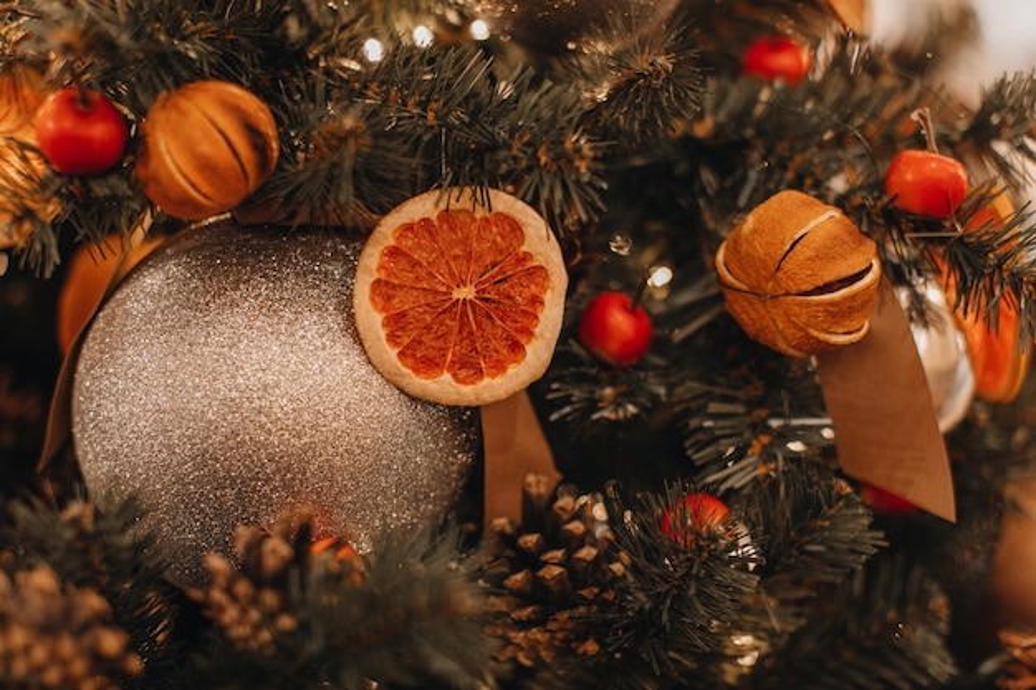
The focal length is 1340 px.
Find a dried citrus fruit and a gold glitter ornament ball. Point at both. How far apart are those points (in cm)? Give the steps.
Dried citrus fruit: at (460, 297), depth ≈ 49.0 cm
Gold glitter ornament ball: at (254, 397), depth ≈ 47.5 cm
Difference in the image plane ≈ 8.2 cm
Depth difference = 49.0 - 47.5 = 1.5 cm
Total distance = √(difference in the image plane² + depth difference²) = √(8.2² + 1.5²) = 8.3 cm
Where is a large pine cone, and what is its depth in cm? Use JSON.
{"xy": [550, 575], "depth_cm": 49.5}
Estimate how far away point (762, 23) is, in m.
0.610
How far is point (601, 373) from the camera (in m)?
0.546
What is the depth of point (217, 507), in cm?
48.0
